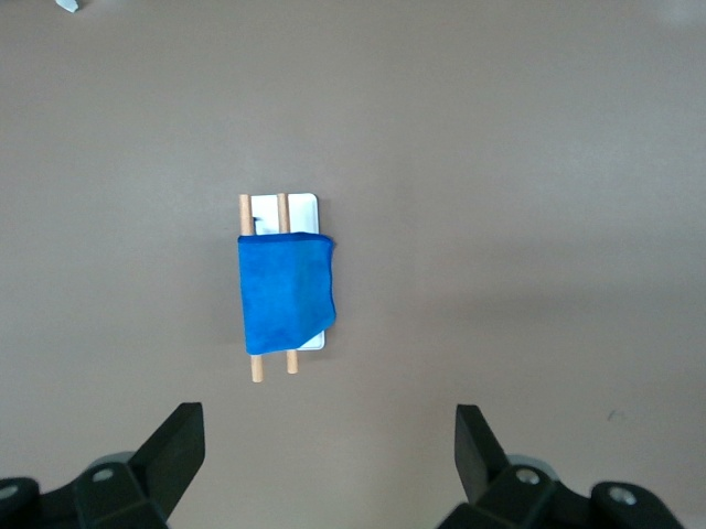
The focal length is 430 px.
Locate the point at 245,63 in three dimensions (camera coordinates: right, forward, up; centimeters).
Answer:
(-16.5, 63.3, 30.7)

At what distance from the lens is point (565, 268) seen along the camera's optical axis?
64.5 cm

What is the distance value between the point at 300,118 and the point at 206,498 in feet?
2.102

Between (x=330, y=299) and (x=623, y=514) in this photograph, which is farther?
(x=330, y=299)

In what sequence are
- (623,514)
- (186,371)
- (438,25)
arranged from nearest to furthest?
(623,514) < (438,25) < (186,371)

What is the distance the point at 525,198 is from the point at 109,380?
2.370ft

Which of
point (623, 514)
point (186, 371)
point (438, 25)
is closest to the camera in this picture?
point (623, 514)

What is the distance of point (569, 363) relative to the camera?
662mm

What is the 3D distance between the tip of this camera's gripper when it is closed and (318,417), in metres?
0.557

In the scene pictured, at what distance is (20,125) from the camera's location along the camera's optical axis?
65.8 centimetres

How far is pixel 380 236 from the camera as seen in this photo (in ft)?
2.141

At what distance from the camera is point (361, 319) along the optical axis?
668 millimetres

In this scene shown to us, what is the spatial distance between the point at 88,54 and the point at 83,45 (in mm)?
15

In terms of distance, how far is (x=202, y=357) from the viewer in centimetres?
68.8

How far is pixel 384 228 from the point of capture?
0.651m

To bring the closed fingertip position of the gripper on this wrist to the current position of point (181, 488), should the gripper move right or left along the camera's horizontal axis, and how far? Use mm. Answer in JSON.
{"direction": "left", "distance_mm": 44}

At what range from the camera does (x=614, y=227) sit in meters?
0.635

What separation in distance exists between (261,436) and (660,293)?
0.663m

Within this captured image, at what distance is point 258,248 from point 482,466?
44.7 centimetres

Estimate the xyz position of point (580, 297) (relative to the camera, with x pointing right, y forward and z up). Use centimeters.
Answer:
(34.3, 64.9, -4.2)

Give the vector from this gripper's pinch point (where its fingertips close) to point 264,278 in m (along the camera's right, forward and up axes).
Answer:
(-0.105, 0.370, 0.051)

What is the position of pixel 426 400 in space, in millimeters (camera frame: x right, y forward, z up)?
(111, 679, -209)

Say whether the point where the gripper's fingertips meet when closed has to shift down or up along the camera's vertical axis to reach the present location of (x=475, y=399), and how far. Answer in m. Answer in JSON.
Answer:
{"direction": "down", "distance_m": 0.144}

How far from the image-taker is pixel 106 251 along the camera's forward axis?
0.675m

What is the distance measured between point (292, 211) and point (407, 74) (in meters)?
0.262

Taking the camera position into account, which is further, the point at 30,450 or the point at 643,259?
the point at 30,450
